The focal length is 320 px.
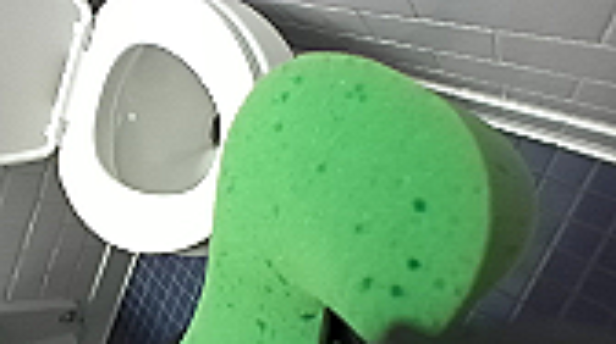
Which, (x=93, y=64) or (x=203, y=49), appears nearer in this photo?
(x=203, y=49)

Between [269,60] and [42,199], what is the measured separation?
2.738 ft

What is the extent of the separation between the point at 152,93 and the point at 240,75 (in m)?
0.35

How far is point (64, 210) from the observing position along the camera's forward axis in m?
0.90

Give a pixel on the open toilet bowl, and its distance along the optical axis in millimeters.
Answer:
(155, 118), 652 millimeters

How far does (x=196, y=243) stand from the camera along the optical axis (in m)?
0.36

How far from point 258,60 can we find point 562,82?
14.26 inches

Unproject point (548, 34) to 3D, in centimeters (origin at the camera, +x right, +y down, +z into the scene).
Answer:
(23.7, -13.4, 30.2)

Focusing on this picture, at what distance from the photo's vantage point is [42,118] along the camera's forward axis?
1.793 feet

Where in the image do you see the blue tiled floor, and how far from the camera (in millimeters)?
[577,276], 520 millimeters

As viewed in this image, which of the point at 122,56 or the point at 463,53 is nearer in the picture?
the point at 463,53

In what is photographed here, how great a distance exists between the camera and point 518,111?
51.4 centimetres

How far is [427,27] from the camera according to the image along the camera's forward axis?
0.38 meters

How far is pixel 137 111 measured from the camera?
24.39 inches

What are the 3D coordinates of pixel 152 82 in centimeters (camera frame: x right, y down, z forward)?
(-28.5, -18.0, 61.9)

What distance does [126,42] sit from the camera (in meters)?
0.49

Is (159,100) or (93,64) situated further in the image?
(159,100)

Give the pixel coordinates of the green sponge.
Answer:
(368, 203)

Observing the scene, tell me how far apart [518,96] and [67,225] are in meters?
1.13

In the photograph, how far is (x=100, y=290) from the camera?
109.4 cm
